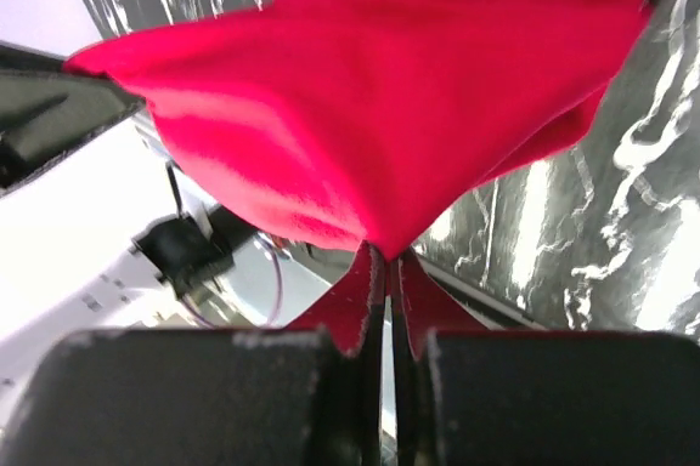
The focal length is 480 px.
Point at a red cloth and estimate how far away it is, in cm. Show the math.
Location: (450, 28)
Endpoints: (77, 70), (617, 70)
Span in the image = 617 − 77 = 540 px
True span ≈ 25.0 cm
Distance from the camera = focal length × true span / span in the image = 480 × 25.0 / 540 = 22.2 cm
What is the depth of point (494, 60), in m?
0.187
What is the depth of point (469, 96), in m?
0.172
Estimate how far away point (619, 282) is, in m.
0.304
